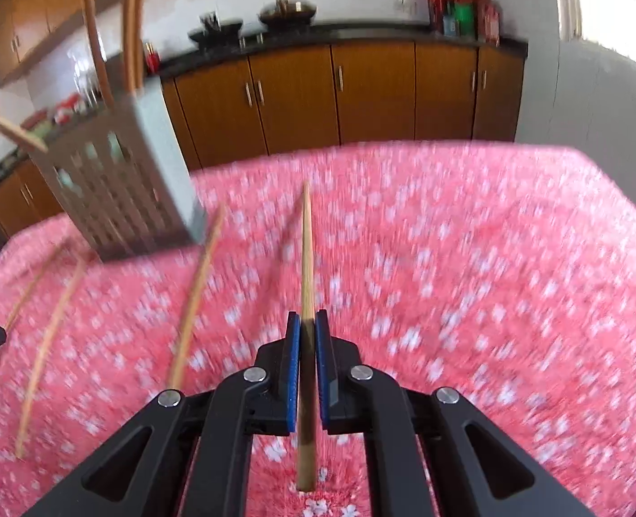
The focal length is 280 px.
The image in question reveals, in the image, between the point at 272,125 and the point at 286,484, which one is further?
the point at 272,125

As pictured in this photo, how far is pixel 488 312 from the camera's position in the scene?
0.154m

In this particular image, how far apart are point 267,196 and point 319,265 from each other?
0.111 meters

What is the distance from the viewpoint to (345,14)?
1.224 m

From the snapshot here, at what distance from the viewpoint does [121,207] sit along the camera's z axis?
19.2 centimetres

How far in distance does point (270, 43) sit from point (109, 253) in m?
1.223

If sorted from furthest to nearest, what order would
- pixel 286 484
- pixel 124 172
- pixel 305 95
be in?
pixel 305 95 → pixel 124 172 → pixel 286 484

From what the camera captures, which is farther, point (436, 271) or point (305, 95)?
point (305, 95)

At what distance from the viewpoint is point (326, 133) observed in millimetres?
1289

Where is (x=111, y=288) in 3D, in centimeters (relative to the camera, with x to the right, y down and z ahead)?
(-18.7, 2.9, 20.1)

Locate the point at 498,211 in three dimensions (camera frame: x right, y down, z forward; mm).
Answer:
(174, -43, 225)

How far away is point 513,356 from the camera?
5.08 inches

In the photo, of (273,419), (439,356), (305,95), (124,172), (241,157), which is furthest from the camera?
(241,157)

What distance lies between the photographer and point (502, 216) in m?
0.220

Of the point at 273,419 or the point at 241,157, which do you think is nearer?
the point at 273,419

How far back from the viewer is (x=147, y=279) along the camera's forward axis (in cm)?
20.6

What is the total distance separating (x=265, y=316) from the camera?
0.174 m

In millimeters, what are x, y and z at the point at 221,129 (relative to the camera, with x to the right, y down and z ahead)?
(-471, -636, 1206)

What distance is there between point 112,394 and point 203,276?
4.60 inches

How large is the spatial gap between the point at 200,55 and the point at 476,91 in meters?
1.536

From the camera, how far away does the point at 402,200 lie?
0.249 meters

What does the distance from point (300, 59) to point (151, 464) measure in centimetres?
134.6

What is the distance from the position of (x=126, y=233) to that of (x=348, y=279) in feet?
0.655
